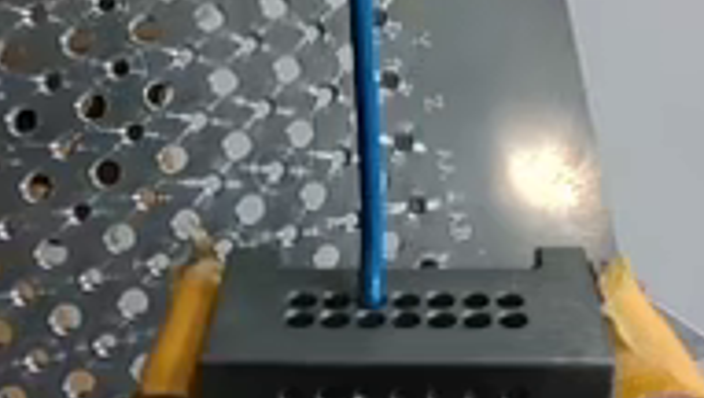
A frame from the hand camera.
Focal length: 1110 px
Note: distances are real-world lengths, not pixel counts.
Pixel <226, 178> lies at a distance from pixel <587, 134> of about 11.5 centimeters.
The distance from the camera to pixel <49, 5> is 33.0 centimeters.
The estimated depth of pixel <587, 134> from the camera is 35.1 centimeters.
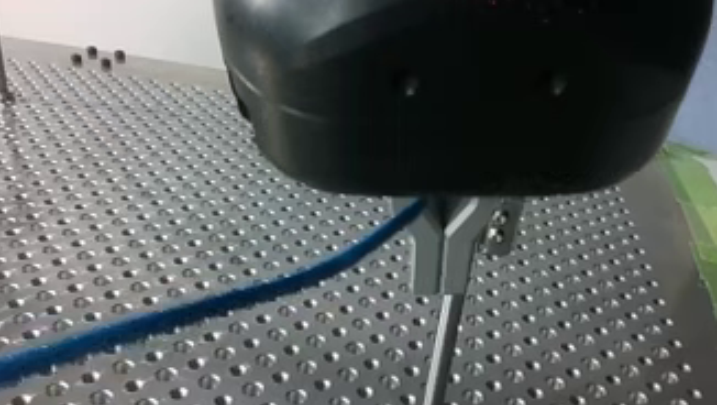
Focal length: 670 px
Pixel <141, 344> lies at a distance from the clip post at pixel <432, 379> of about 14.9 centimeters.
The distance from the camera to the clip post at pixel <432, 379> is 25.3 centimeters.
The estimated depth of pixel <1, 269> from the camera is 36.5 centimeters.
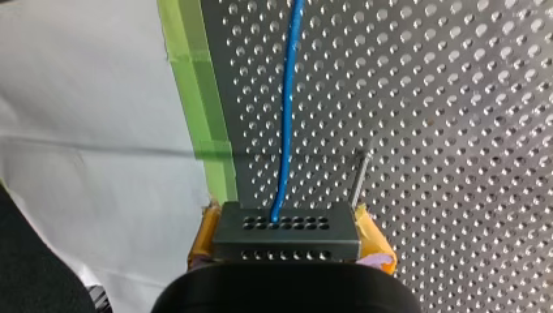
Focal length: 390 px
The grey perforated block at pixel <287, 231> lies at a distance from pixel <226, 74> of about 33.0 centimeters.
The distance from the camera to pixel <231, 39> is 39.9 centimeters.
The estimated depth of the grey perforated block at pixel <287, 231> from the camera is 11.4 centimeters.
